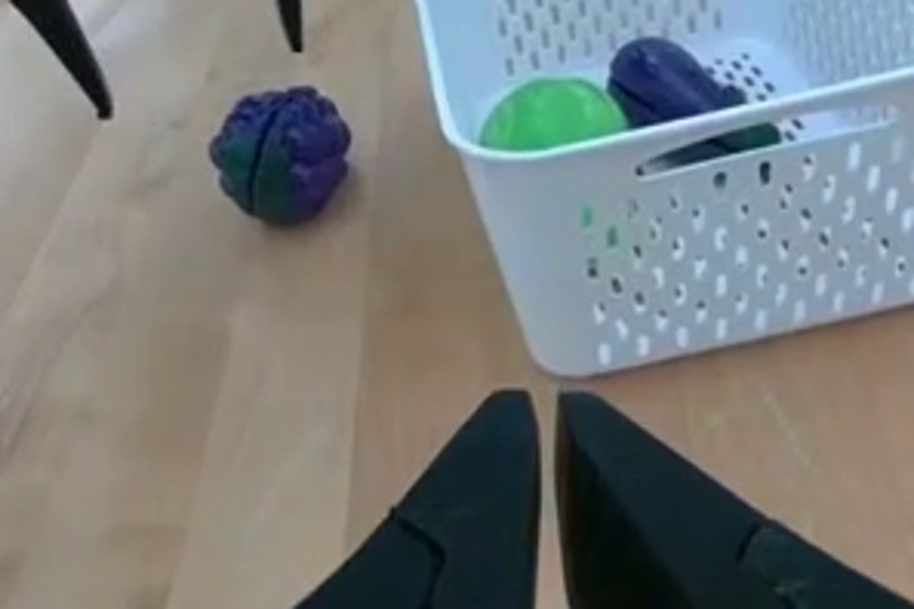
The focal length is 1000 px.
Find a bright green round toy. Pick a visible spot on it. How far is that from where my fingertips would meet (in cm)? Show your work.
Where the fingertips would meet: at (553, 445), depth: about 11.0 cm
Bright green round toy: at (558, 112), depth: about 30.9 cm
Ahead = object depth - fingertip depth = 30.9 - 11.0 = 19.9 cm
Right of the fingertips: about 2.0 cm
Down from the fingertips: about -6.8 cm
Straight-line distance = sqrt(ahead^2 + right^2 + down^2) = sqrt(19.9^2 + 2.0^2 + (-6.8)^2) = 21.1 cm
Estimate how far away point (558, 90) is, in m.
0.315
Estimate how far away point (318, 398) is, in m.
0.303
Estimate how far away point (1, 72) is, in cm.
54.3
